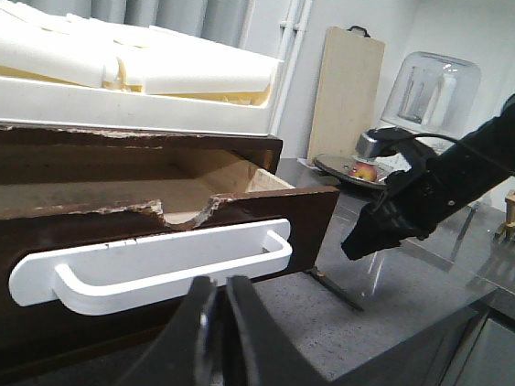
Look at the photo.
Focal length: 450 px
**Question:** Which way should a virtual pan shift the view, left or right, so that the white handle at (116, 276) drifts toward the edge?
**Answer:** Right.

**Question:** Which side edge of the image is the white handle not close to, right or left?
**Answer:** Right.

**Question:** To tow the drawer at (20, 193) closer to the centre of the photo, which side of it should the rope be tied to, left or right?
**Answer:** Right.

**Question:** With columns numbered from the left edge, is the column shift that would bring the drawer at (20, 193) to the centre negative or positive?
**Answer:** Positive.

